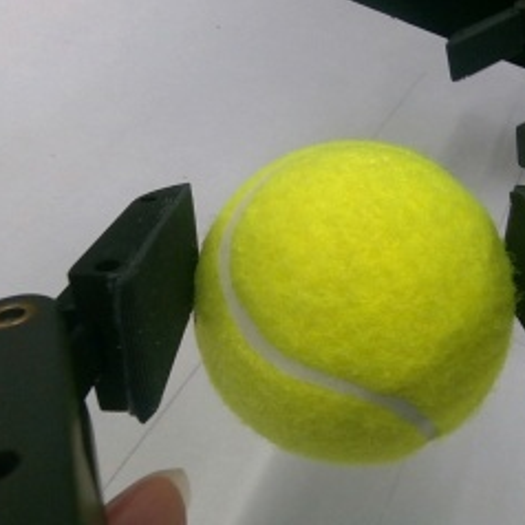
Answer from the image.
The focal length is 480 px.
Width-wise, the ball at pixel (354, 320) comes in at 53 mm.
